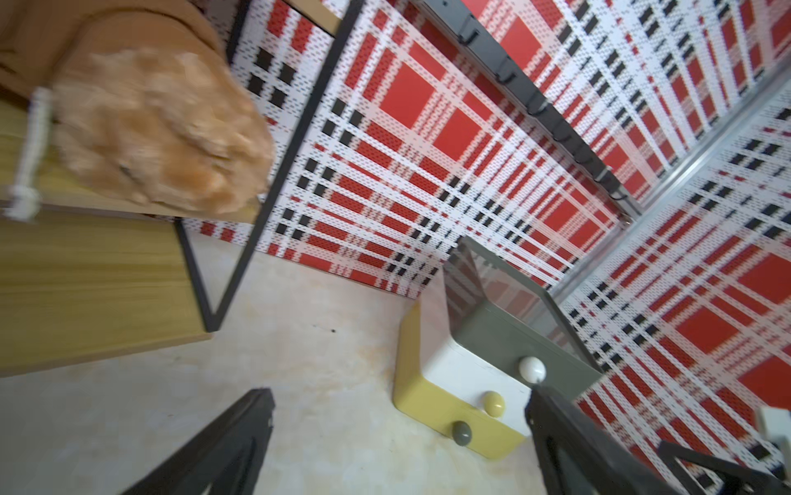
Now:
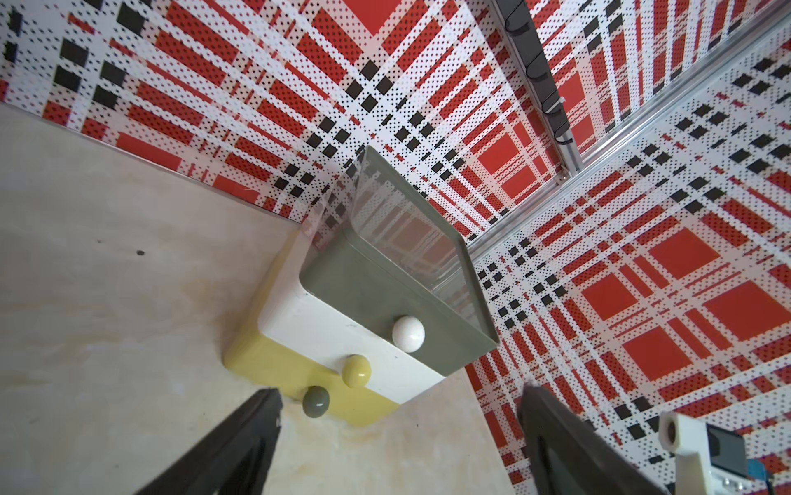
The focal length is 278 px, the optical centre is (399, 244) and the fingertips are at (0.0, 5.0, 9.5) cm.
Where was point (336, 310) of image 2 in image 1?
[477, 356]
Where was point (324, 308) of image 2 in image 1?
[469, 355]
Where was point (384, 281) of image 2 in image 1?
[510, 332]
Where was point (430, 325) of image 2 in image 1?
[546, 362]
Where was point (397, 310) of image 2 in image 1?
[519, 353]
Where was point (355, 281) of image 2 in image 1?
[490, 333]
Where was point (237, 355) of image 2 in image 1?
[403, 398]
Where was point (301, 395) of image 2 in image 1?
[448, 429]
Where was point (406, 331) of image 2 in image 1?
[531, 367]
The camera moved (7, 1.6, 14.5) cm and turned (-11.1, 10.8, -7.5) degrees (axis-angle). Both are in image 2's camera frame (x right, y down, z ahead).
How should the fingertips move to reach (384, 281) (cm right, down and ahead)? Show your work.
Same point in image 1: (510, 332)
Lens distortion: small
Without the rotation = (510, 332) rotated by (11.1, -10.8, 7.5) degrees = (442, 282)
Shift in x = 442 - 384 = 58 px
Pixels from centre = 442 - 399 = 43 px
Depth = (focal length × move right - pixels from centre × move ahead) / shift = (278 × 7 - 43 × 14.5) / 58 = (1946 - 623.5) / 58 = 1322.5 / 58 = 22.8 cm
Right of the camera ≈ -1.2 cm
Down from the camera ≈ 2.9 cm
Offset = (right, down, depth) - fingertips = (-1.2, 2.9, 22.8) - (0.0, 5.0, 9.5) = (-1.2, -2.1, 13.3) cm
Would closing now pinch that exact spot? no
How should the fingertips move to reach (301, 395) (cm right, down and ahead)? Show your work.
Same point in image 1: (448, 429)
Lens distortion: small
Without the rotation = (448, 429) rotated by (11.1, -10.8, 7.5) degrees = (374, 359)
Shift in x = 374 - 301 = 73 px
Pixels from centre = 374 - 399 = -25 px
Depth = (focal length × move right - pixels from centre × move ahead) / shift = (278 × 7 - (-25) × 14.5) / 73 = (1946 - (-362.5)) / 73 = 2308.5 / 73 = 31.6 cm
Right of the camera ≈ -11.2 cm
Down from the camera ≈ 16.1 cm
Offset = (right, down, depth) - fingertips = (-11.2, 16.1, 31.6) - (0.0, 5.0, 9.5) = (-11.2, 11.1, 22.1) cm
Would closing now pinch that exact spot? no
